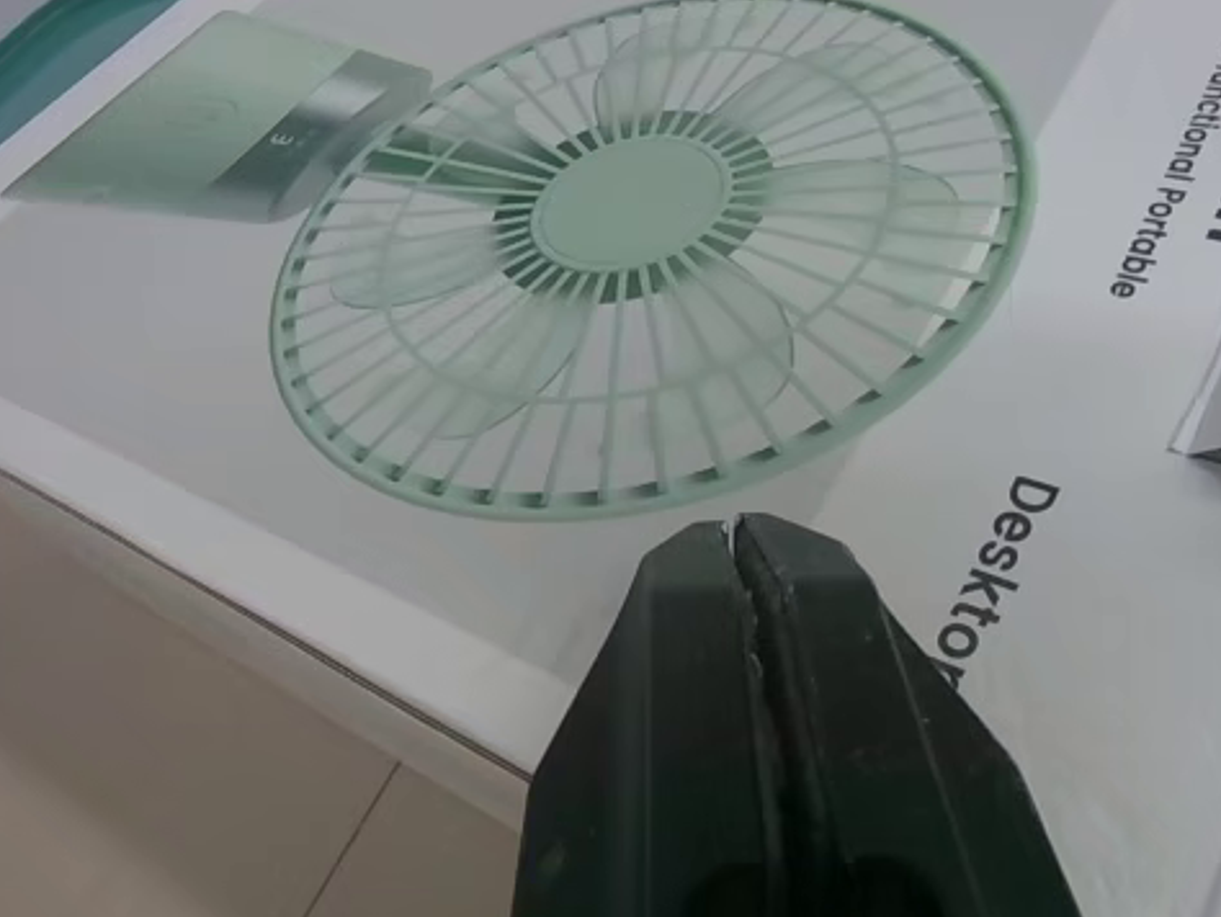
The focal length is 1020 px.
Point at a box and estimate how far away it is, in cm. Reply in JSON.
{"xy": [459, 261], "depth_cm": 14.2}
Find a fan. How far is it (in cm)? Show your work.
Pixel: (676, 240)
Edge pixels: (277, 366), (1023, 147)
Span in pixels = √((1023 - 277)² + (366 - 147)²) = 777 px
Physical span ≈ 10.3 cm
Depth = focal length × physical span / span in pixels = 1020 × 10.3 / 777 = 13.5 cm
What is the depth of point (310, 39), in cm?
19.3
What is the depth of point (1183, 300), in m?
0.11
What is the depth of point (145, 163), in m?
0.18
